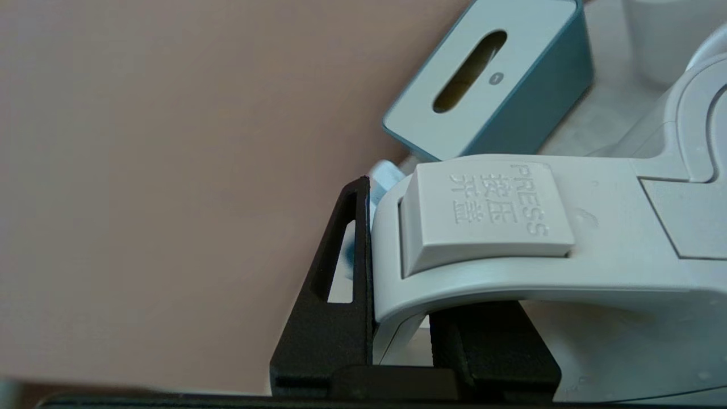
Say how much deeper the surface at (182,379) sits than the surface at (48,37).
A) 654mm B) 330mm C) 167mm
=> B)
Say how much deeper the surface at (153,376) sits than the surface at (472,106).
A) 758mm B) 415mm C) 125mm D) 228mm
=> D)
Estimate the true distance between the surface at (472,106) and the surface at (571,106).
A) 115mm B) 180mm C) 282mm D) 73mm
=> A)
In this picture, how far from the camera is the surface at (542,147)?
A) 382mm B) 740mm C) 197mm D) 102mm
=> A)
